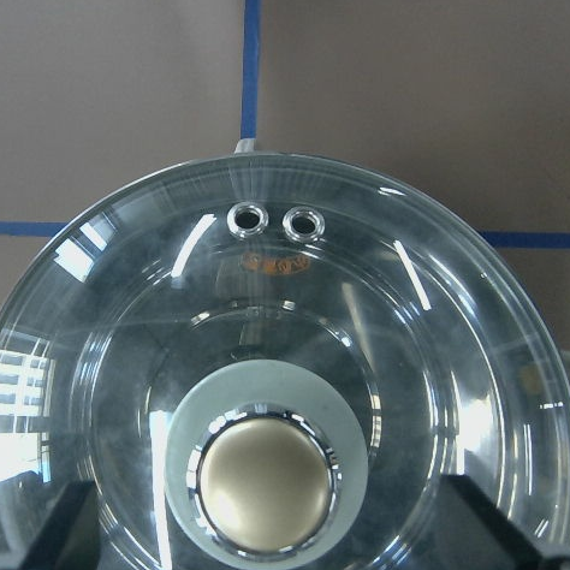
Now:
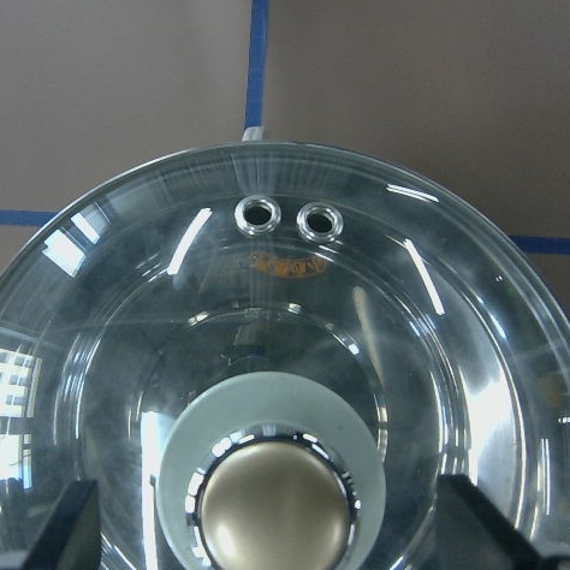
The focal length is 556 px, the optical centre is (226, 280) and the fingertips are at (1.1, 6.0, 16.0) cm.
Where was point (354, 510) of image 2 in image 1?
[335, 480]
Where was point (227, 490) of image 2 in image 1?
[223, 461]
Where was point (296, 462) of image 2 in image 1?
[284, 436]
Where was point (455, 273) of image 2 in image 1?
[434, 268]
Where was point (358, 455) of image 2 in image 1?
[342, 432]
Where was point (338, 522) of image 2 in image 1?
[322, 490]
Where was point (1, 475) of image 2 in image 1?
[23, 469]
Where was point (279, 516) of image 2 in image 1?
[269, 484]
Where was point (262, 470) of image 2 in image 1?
[254, 443]
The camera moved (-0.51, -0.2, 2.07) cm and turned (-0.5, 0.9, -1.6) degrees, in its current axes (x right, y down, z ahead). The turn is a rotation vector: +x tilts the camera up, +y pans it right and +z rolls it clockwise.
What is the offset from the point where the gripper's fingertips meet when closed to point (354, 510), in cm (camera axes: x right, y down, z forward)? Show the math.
Same point in image 1: (335, 480)
Lens distortion: small
Without the rotation = (335, 480) rotated by (0.5, -0.9, 1.6) degrees = (320, 477)
Shift in x = 320 - 354 = -34 px
Pixels from centre = 320 - 226 = 94 px
Depth = (focal length * move right - pixels from centre * move ahead) / shift = (556 * (-0.51) - 94 * 2.07) / (-34) = (-283.56 - 194.58) / (-34) = -478.14 / (-34) = 14.1 cm
Right of the camera = (x - centre x) * depth / focal length = (354 - 226) * 14.1 / 556 = 3.2 cm
Down from the camera = (y - centre y) * depth / focal length = (510 - 280) * 14.1 / 556 = 5.8 cm
Offset = (right, down, depth) - fingertips = (3.2, 5.8, 14.1) - (1.1, 6.0, 16.0) = (2.1, -0.2, -1.9) cm
Between the fingers? maybe
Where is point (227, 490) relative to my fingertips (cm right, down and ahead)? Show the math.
Same point in image 1: (223, 461)
Lens distortion: small
Without the rotation = (223, 461) rotated by (0.5, -0.9, 1.6) degrees = (209, 455)
Shift in y = 455 - 490 = -35 px
Pixels from centre = 455 - 280 = 175 px
Depth = (focal length * move down - pixels from centre * move ahead) / shift = (556 * (-0.2) - 175 * 2.07) / (-35) = (-111.2 - 362.25) / (-35) = -473.45 / (-35) = 13.5 cm
Right of the camera = (x - centre x) * depth / focal length = (227 - 226) * 13.5 / 556 = 0.0 cm
Down from the camera = (y - centre y) * depth / focal length = (490 - 280) * 13.5 / 556 = 5.1 cm
Offset = (right, down, depth) - fingertips = (0.0, 5.1, 13.5) - (1.1, 6.0, 16.0) = (-1.1, -0.9, -2.5) cm
Between the fingers? maybe
